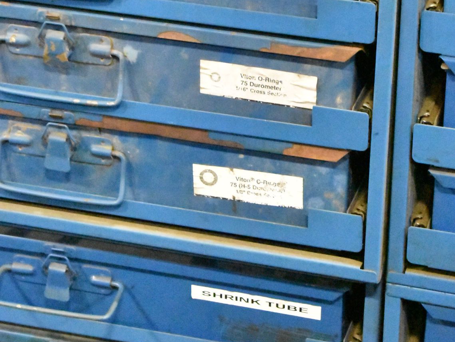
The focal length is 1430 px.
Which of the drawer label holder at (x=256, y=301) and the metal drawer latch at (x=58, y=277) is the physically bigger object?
The drawer label holder
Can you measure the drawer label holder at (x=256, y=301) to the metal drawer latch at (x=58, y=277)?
5.9 inches
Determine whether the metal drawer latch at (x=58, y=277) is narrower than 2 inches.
Yes
